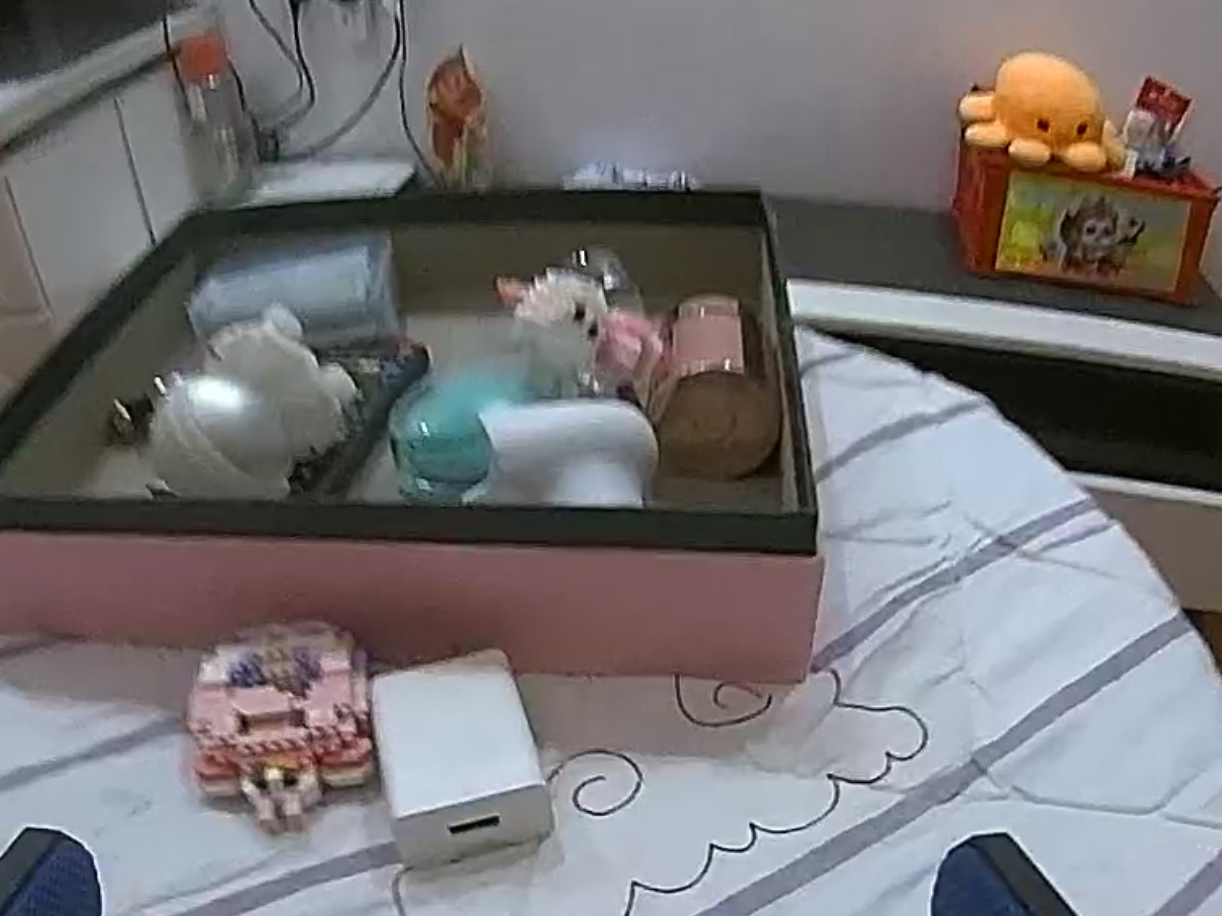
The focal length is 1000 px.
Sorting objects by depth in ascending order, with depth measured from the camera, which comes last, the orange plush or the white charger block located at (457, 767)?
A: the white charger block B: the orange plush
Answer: B
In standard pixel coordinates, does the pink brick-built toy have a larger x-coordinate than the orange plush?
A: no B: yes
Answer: A
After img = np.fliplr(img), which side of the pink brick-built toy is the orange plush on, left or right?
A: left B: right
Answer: A
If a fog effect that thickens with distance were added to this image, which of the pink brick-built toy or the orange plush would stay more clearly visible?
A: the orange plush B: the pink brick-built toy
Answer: B
